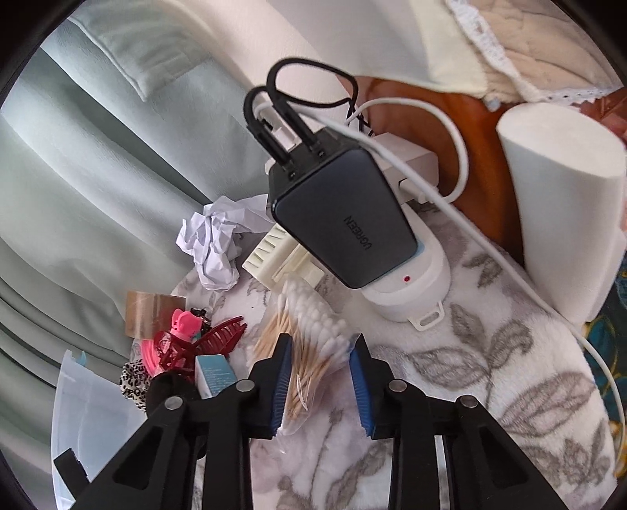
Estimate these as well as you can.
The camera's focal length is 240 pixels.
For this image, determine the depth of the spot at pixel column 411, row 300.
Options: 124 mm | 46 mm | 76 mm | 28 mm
124 mm
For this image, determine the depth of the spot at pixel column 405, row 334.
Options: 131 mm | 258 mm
131 mm
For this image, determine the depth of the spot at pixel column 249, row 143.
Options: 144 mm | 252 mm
252 mm
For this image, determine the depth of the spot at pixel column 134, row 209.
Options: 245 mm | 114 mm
245 mm
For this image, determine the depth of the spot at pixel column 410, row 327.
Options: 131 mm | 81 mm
131 mm
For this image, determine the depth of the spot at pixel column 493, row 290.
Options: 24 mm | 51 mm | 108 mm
108 mm
